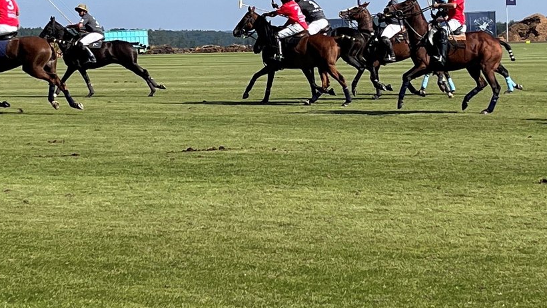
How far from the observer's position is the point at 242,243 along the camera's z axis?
8.74 metres

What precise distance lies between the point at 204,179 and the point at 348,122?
7.11 meters

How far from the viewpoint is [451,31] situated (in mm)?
21877

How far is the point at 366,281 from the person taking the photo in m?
7.46

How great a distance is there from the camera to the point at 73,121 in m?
20.4

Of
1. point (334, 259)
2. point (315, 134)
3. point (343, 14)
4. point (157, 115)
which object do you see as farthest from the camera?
point (343, 14)

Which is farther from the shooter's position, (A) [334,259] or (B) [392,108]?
(B) [392,108]

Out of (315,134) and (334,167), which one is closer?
(334,167)

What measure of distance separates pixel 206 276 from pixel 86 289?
2.46 feet

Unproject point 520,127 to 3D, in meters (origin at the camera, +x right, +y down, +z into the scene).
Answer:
(3.42, -0.37, 17.55)

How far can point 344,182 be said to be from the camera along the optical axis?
12.0 m

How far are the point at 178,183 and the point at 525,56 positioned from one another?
4632 centimetres

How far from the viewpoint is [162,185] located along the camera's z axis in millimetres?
11955

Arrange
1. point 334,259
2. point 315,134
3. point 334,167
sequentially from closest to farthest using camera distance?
point 334,259 → point 334,167 → point 315,134

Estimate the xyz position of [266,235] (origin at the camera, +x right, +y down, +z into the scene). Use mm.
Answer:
(-52, 584, 9061)

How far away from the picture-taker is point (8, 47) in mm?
23311

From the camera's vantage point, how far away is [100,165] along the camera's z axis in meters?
13.8

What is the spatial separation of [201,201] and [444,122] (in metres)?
8.56

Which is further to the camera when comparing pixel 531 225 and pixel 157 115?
pixel 157 115

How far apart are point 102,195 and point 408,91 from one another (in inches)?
669

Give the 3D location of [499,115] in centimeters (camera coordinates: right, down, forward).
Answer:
(352, -60, 1973)

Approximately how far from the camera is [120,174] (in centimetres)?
1292

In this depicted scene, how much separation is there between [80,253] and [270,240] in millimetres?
1315
